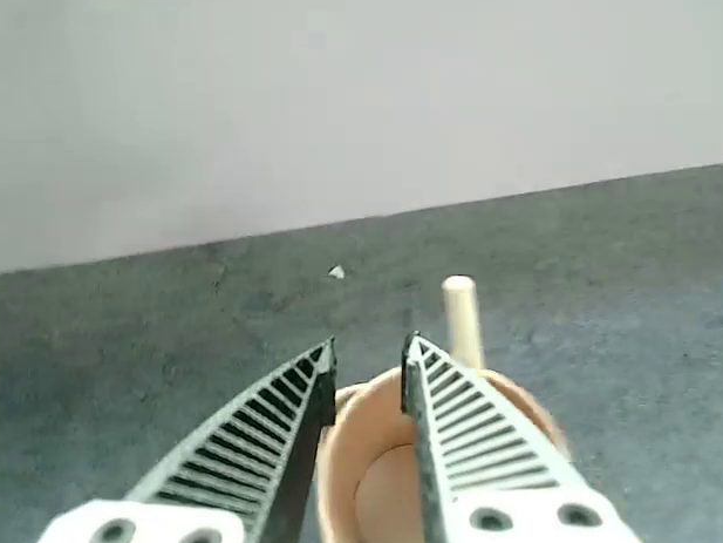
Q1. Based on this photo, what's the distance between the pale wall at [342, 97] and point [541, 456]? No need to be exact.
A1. 32 cm

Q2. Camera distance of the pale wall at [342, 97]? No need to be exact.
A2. 37 cm

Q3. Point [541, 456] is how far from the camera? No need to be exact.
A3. 9 cm

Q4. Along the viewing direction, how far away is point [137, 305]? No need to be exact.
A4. 43 cm

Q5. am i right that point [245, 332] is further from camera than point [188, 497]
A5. yes

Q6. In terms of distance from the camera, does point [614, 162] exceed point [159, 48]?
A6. yes

